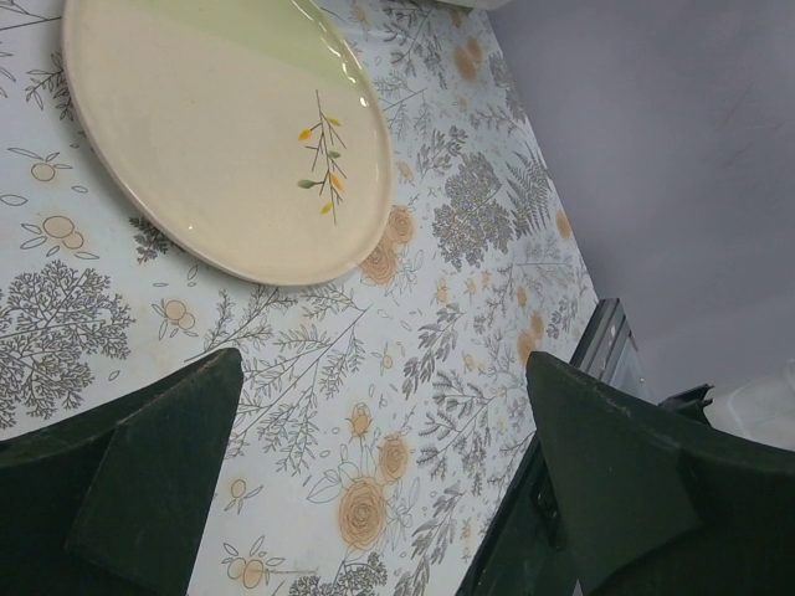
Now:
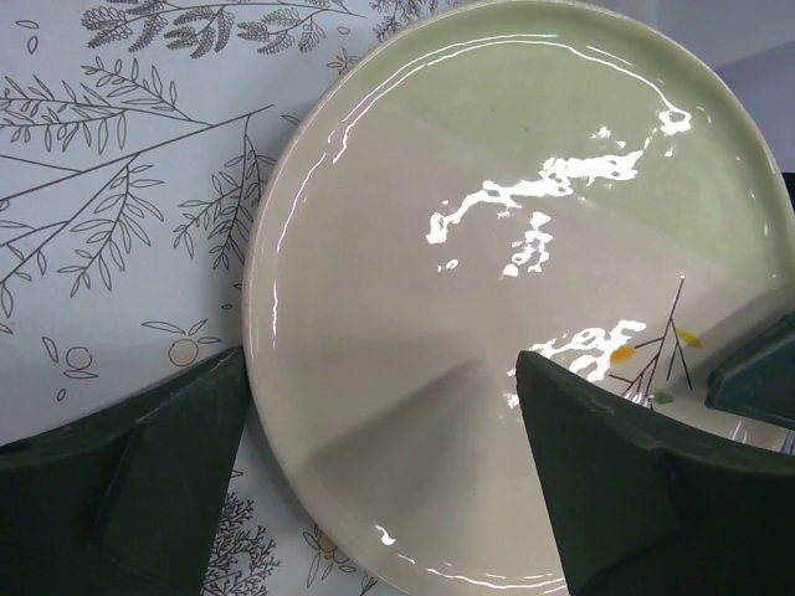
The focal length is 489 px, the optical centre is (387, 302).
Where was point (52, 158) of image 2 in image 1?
out of view
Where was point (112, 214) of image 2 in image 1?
out of view
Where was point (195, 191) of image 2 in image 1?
[38, 64]
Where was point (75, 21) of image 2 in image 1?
out of view
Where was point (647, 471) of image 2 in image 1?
on the gripper
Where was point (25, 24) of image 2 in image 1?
out of view
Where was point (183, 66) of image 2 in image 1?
out of view
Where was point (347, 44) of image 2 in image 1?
out of view
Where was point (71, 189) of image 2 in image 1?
out of view
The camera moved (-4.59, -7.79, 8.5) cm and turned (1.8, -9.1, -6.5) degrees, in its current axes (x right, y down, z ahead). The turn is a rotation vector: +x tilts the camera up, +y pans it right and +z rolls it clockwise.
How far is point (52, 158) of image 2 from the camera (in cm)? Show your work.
Match in image 1: out of view, so can't triangulate
Depth by eye ≈ 12.8 cm
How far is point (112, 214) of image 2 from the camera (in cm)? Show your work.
Match in image 1: out of view, so can't triangulate
Depth by eye ≈ 13.5 cm
